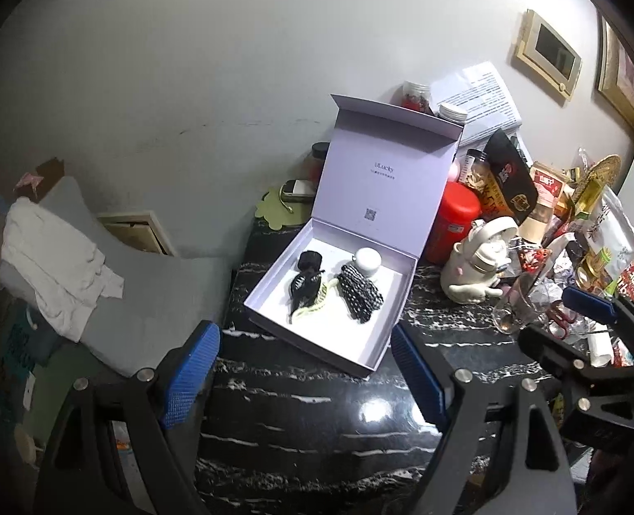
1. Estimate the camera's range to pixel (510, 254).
44.8 cm
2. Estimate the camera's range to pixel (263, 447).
29.2 cm
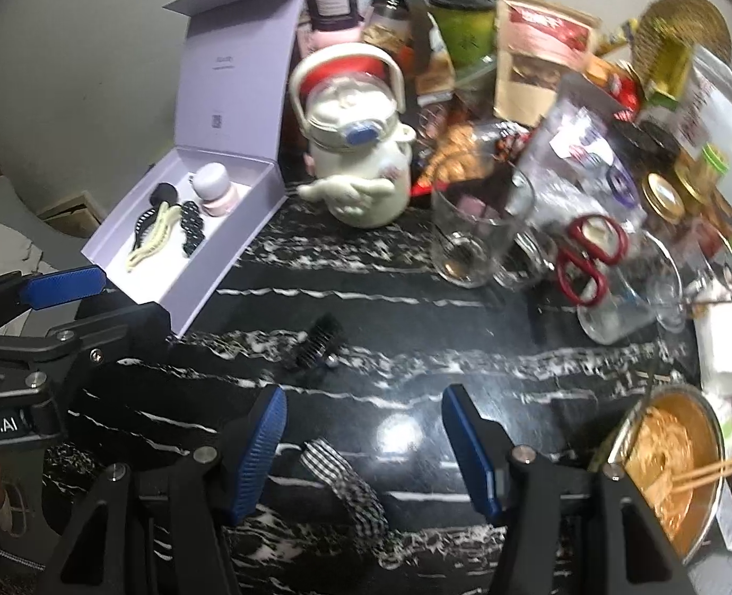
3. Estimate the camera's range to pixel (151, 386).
29.4 cm
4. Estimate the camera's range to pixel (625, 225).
23.7 cm
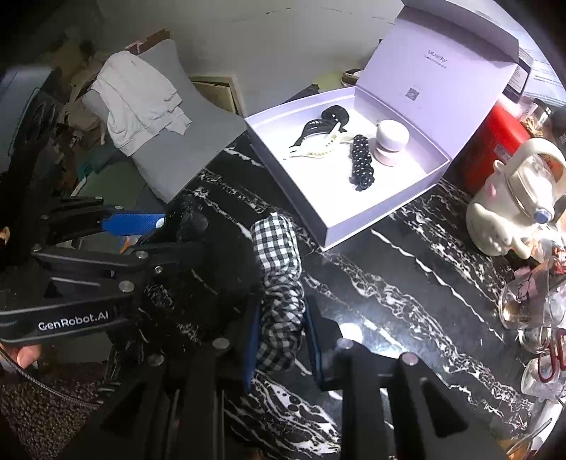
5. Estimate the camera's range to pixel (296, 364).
21.2 cm
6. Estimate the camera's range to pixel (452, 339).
19.1 cm
